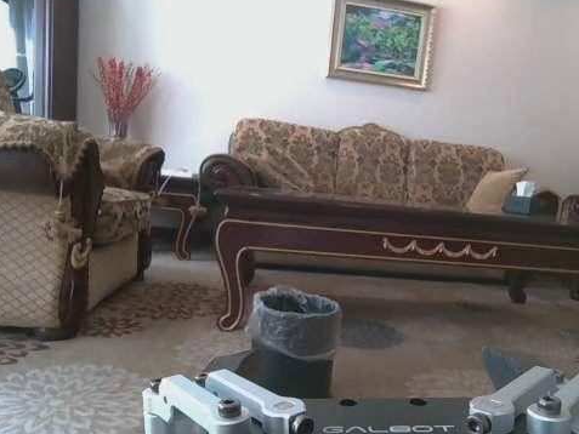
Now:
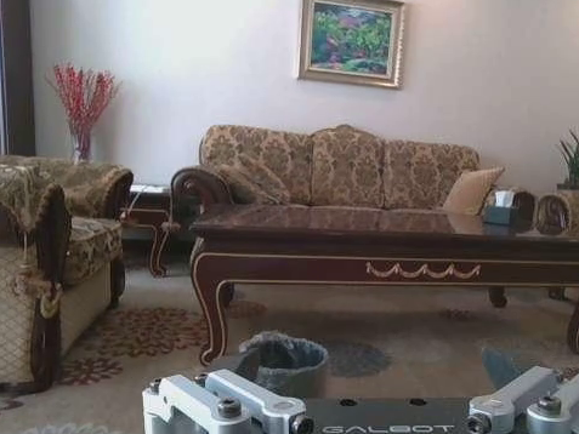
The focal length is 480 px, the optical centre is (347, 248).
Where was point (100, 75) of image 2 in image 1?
[139, 68]
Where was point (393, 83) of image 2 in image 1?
[421, 84]
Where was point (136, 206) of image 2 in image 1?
[166, 190]
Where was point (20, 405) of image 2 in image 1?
[46, 348]
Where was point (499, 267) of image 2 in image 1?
[516, 250]
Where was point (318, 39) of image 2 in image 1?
[348, 40]
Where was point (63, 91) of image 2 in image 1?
[105, 82]
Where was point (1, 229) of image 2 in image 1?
[40, 176]
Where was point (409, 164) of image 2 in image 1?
[433, 163]
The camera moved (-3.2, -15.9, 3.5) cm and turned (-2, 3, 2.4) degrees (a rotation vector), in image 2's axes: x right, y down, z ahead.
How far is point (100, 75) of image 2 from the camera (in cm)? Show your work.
Match in image 1: (139, 68)
Lens distortion: small
With the camera's turn undone = (139, 68) rotated by (2, -3, -2.4) degrees = (97, 54)
Parallax in y = 54 - 75 = -21 px
Pixels from centre = 54 - 248 = -194 px
Depth = (focal length · move down - pixels from centre · move ahead) / parallax = (480 · (-15.9) - (-194) · 3.5) / (-21) = (-7632 - (-679)) / (-21) = -6953 / (-21) = 331.1 cm
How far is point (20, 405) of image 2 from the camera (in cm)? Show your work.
Match in image 1: (46, 348)
Lens distortion: small
With the camera's turn undone = (46, 348) rotated by (2, -3, -2.4) degrees = (16, 347)
Parallax in y = 347 - 405 = -58 px
Pixels from centre = 347 - 248 = 99 px
Depth = (focal length · move down - pixels from centre · move ahead) / parallax = (480 · (-15.9) - 99 · 3.5) / (-58) = (-7632 - 346.5) / (-58) = -7978.5 / (-58) = 137.6 cm
